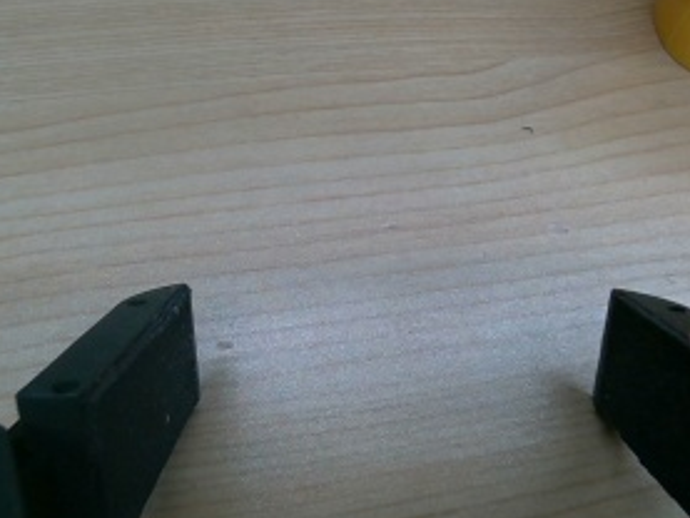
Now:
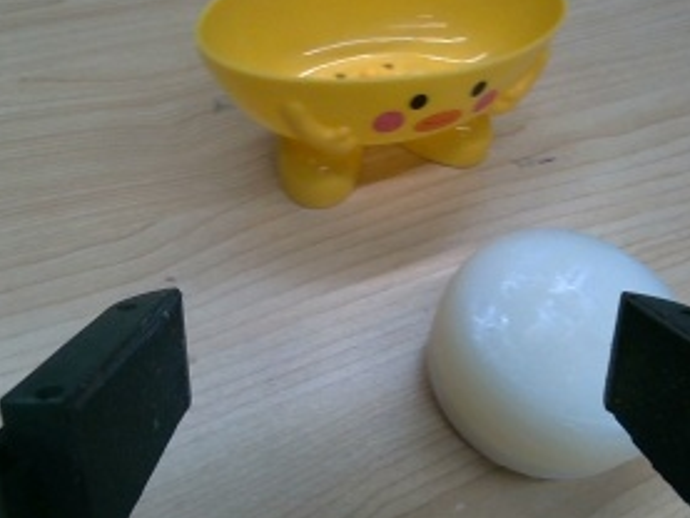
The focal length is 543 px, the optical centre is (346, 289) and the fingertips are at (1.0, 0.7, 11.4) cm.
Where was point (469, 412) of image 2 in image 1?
out of view
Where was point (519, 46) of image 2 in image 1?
out of view
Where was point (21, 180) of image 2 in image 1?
out of view
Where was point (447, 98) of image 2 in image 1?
out of view
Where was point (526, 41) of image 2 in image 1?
out of view
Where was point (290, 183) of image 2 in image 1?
[684, 41]
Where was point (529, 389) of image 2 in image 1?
out of view
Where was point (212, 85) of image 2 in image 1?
out of view
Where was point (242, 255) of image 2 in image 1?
[619, 118]
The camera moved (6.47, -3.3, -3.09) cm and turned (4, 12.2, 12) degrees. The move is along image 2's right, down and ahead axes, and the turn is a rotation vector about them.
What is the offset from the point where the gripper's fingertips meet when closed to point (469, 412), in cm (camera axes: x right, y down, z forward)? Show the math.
In image 1: out of view, so can't triangulate
Depth by eye ~ 13.5 cm
Right of the camera = (x - centre x) * depth / focal length = (469 - 346) * 13.5 / 543 = 3.1 cm
Down from the camera = (y - centre y) * depth / focal length = (412 - 289) * 13.5 / 543 = 3.1 cm
From the fingertips = (right, down, depth) - fingertips = (3.1, 3.1, 13.5) - (1.0, 0.7, 11.4) = (2.1, 2.4, 2.1) cm
Between the fingers? no
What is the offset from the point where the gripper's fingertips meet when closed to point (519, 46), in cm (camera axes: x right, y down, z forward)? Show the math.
In image 1: out of view, so can't triangulate
Depth by eye ~ 19.8 cm
Right of the camera ~ 6.4 cm
Down from the camera ~ -9.0 cm
From the fingertips = (right, down, depth) - fingertips = (6.4, -9.0, 19.8) - (1.0, 0.7, 11.4) = (5.4, -9.7, 8.4) cm
Between the fingers? no
